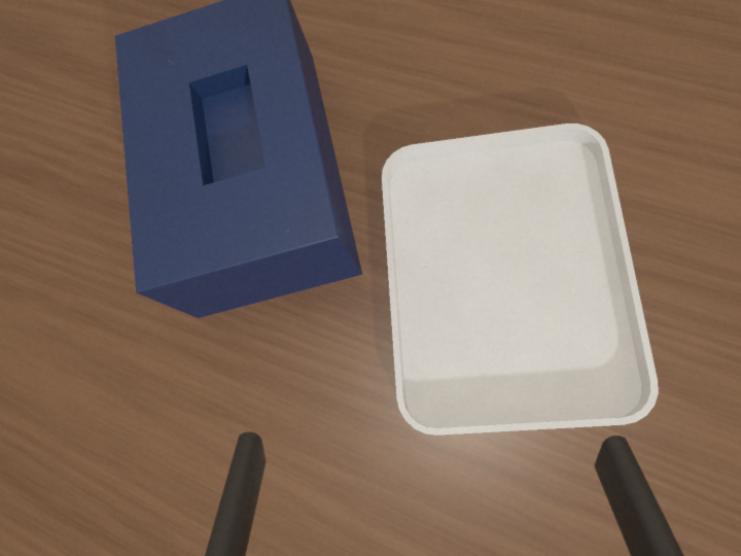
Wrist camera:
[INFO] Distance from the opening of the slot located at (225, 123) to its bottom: 11mm
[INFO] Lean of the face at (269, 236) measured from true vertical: 90°
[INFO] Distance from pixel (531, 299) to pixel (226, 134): 136mm
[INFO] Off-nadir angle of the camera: 19°
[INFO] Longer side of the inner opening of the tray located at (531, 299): 112mm
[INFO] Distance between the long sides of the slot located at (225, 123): 24mm
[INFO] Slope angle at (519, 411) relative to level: 0°
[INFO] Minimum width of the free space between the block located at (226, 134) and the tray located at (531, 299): 12mm
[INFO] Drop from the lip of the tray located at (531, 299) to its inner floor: 9mm
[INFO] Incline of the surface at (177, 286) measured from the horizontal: 89°
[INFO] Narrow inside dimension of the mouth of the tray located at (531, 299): 85mm
